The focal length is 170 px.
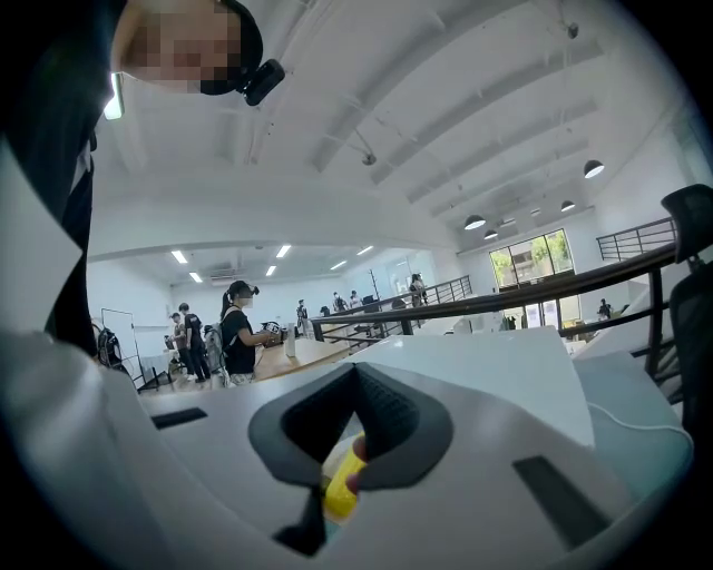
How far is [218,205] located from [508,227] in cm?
723.1

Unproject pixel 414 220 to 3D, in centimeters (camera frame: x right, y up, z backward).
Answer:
(163.8, 174.0, -446.4)

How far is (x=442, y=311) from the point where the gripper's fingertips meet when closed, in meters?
0.89

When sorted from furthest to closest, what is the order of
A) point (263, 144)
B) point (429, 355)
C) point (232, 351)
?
point (263, 144) → point (232, 351) → point (429, 355)

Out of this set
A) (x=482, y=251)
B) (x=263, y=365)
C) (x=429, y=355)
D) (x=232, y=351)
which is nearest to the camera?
(x=429, y=355)

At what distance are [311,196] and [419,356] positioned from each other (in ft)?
9.90

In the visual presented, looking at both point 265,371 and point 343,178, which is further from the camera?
point 343,178

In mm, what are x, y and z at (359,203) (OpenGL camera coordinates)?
(49, 1662, -3330)

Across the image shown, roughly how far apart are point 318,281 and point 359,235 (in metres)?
2.27

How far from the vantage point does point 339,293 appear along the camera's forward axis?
4.85 metres

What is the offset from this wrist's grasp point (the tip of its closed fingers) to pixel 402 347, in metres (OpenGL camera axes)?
(0.120, -0.110, -0.288)

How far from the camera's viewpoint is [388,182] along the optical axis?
362.0 cm

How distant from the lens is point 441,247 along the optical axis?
17.072 feet

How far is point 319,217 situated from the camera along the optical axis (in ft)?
8.89

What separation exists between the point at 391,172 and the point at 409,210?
1.47 metres

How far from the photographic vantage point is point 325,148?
94.26 inches

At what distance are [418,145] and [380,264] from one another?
3160 millimetres

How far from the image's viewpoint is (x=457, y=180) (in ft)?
11.65

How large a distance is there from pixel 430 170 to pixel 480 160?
48.09 inches

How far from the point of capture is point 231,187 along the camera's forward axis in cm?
187.8

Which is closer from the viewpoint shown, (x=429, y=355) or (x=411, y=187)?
(x=429, y=355)

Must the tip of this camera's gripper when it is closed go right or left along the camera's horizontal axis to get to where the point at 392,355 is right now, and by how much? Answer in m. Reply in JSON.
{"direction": "right", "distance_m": 0.088}

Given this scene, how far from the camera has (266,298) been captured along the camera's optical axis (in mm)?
4597

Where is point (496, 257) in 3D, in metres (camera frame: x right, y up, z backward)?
(4.516, 0.803, -4.523)

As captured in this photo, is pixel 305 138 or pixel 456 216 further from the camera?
pixel 456 216

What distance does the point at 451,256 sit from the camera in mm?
5410

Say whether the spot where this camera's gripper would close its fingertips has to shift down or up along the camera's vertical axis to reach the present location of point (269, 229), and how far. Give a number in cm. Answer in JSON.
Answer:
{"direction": "up", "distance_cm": 79.9}
